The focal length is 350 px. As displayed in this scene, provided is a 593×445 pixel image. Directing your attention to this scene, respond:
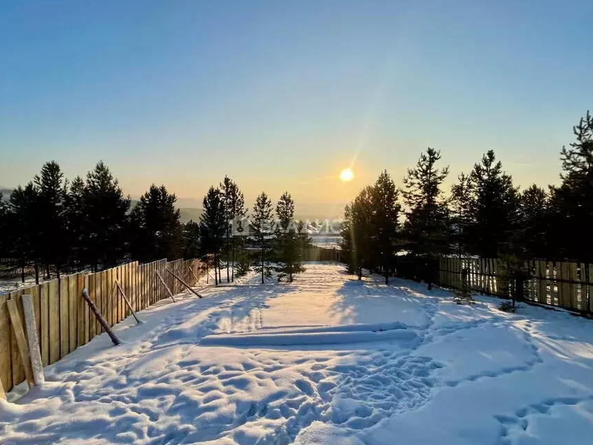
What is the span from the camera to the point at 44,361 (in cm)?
580

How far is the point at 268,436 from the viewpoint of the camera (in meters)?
3.69

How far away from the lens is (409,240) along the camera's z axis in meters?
16.7

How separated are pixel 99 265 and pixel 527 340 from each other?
21.8 meters

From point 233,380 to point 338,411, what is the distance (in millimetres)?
1667

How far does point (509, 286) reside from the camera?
1121 cm

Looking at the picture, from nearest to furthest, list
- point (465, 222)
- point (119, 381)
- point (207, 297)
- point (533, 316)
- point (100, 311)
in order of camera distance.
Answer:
point (119, 381), point (100, 311), point (533, 316), point (207, 297), point (465, 222)

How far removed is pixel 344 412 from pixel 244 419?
1.18m

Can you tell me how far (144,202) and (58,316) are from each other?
48.3 ft

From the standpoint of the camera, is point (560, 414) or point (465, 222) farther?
point (465, 222)

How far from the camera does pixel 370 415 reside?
13.6ft

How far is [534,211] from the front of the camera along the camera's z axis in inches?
651

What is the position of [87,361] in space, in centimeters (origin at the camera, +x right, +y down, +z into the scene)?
(-363, 241, 600)

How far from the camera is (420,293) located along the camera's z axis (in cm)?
1451

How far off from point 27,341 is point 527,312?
11.6 meters

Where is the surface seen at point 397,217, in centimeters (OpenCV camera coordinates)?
(524, -25, 1863)

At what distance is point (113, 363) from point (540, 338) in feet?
26.2

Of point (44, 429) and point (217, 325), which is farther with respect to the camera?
point (217, 325)

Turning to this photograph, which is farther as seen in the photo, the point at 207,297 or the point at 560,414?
the point at 207,297

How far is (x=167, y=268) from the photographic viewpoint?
44.6 ft

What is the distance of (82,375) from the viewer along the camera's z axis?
213 inches

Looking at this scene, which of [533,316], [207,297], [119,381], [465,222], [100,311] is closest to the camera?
[119,381]

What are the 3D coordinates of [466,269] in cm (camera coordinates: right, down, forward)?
(648, 181, 1369)
